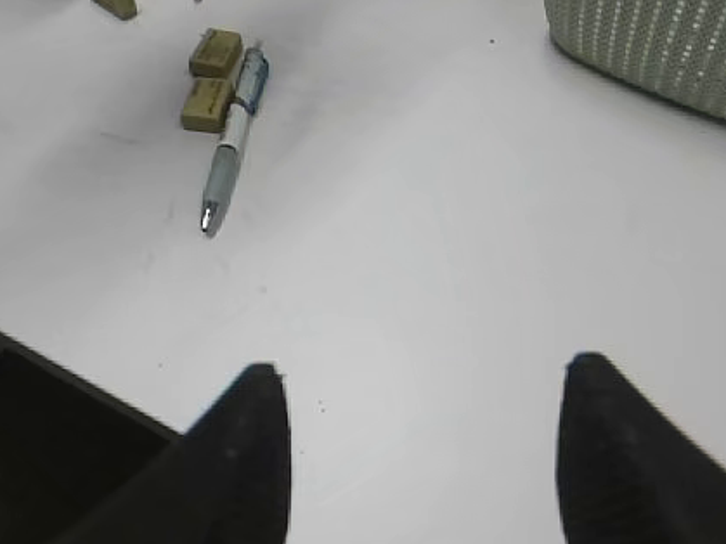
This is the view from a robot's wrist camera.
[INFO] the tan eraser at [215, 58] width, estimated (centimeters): 2.5
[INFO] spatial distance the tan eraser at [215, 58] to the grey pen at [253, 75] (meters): 0.023
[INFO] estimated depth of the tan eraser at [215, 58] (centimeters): 48.9
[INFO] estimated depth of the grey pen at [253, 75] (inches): 19.3
